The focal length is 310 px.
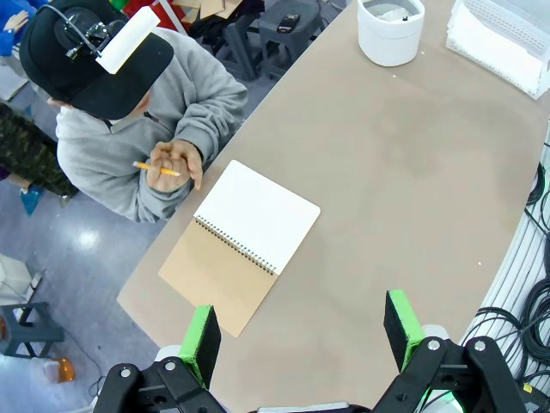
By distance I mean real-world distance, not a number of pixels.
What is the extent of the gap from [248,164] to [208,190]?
3.83 inches

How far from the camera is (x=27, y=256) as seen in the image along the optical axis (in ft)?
5.781

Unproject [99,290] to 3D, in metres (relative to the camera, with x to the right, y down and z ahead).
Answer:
(-1.028, 0.461, 1.573)

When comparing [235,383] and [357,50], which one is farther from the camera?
[357,50]

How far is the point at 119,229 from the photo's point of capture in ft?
5.401

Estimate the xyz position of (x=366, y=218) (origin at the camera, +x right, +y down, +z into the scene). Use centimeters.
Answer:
(16.4, 1.4, 54.3)

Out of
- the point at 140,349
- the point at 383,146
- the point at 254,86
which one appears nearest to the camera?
the point at 383,146

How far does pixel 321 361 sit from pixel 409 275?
214 millimetres

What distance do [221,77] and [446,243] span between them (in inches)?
22.88

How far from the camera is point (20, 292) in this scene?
1.554 m

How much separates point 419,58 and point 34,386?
2.804m

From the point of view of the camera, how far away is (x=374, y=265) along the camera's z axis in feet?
1.702

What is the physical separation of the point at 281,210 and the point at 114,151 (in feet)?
1.142

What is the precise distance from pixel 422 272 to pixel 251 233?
12.58 inches

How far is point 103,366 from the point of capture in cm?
144.6

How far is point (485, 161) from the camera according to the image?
0.518 meters

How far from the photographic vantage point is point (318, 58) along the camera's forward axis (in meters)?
0.656

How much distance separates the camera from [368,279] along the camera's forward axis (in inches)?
20.28

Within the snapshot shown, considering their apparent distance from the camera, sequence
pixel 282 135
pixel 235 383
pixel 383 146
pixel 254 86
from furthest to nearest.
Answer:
pixel 254 86, pixel 282 135, pixel 383 146, pixel 235 383

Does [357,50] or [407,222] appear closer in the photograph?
[407,222]

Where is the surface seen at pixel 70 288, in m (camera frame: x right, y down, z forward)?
(-1.283, 0.485, 1.614)

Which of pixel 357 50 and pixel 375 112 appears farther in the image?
pixel 357 50

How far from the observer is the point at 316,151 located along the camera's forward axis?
0.595 metres
